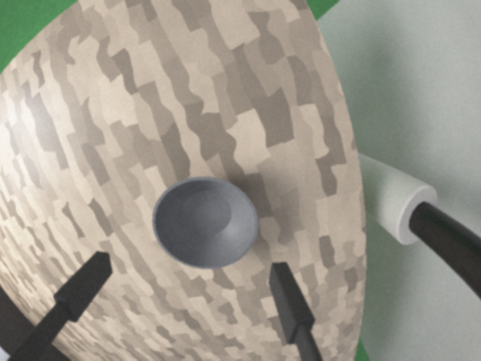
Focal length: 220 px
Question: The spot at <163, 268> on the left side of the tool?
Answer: yes

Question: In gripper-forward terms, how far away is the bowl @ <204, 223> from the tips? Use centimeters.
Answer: 13.8 cm

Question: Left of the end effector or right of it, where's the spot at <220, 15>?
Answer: right

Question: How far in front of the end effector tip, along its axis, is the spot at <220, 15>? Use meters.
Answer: 0.115 m

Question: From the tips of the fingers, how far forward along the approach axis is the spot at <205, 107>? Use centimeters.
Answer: 12.7 cm

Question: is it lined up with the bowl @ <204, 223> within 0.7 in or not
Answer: no

